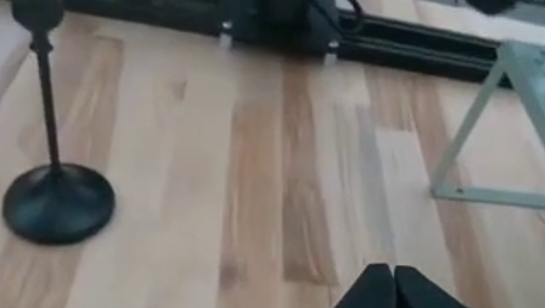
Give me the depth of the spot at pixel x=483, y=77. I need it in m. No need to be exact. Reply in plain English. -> 0.61 m from the camera.
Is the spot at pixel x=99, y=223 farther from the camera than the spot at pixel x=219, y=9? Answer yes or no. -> No
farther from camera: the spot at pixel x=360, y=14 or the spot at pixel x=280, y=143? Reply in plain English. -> The spot at pixel x=360, y=14 is farther.
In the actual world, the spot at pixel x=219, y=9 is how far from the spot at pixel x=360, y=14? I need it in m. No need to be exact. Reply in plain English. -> 0.16 m
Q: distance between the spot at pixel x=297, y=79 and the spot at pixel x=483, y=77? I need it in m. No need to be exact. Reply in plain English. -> Roughly 0.22 m in a straight line.
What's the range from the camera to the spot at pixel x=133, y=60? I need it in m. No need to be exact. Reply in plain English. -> Close to 0.53 m.
